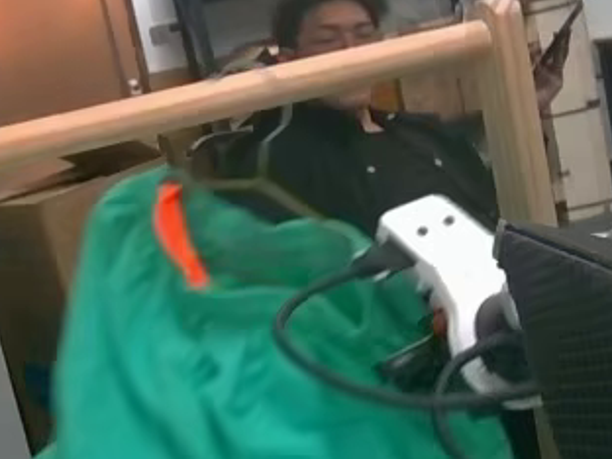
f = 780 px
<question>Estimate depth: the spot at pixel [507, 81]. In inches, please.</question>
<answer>Looks like 20.4 in.</answer>
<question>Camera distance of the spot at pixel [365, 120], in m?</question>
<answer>It's 0.994 m away.</answer>
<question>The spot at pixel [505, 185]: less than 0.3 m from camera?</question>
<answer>No</answer>
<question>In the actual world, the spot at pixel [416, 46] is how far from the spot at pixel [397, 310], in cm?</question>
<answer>It's about 19.3 cm.</answer>
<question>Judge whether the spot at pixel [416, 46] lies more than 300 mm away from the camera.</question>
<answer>Yes</answer>
